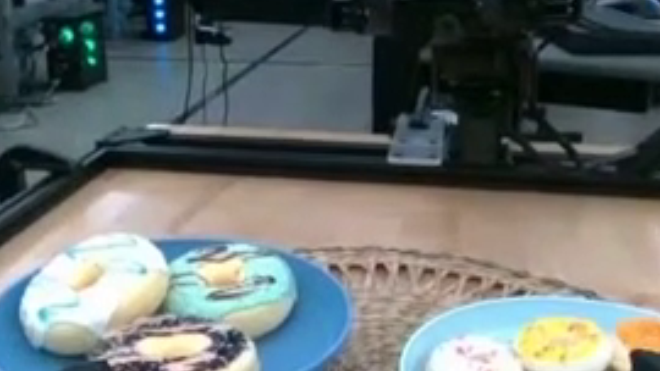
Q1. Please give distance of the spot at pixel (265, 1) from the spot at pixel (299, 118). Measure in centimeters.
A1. 229.3

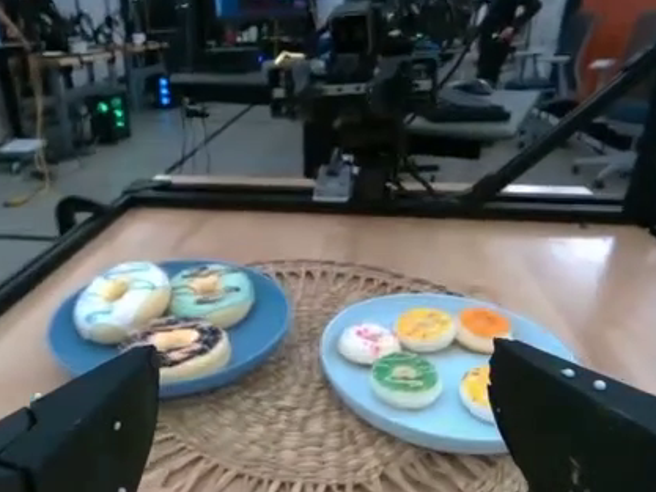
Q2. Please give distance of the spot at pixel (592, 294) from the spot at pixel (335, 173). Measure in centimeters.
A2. 39.7

